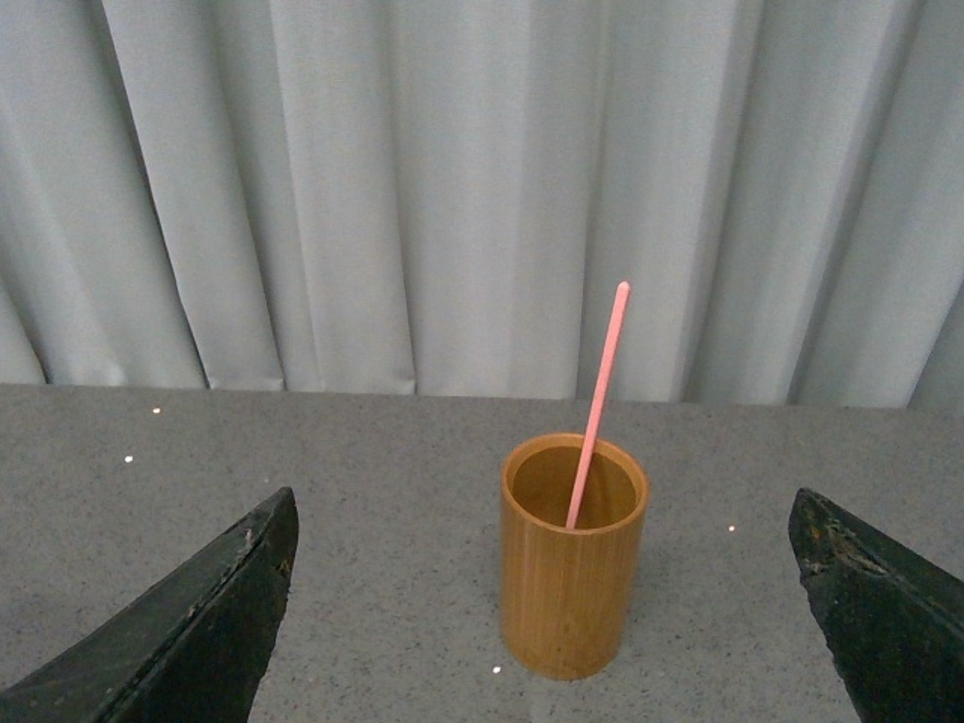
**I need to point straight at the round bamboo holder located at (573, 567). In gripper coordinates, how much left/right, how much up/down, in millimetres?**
right: 39, down: 177

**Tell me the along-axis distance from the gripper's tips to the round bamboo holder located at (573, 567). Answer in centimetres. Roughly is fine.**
14

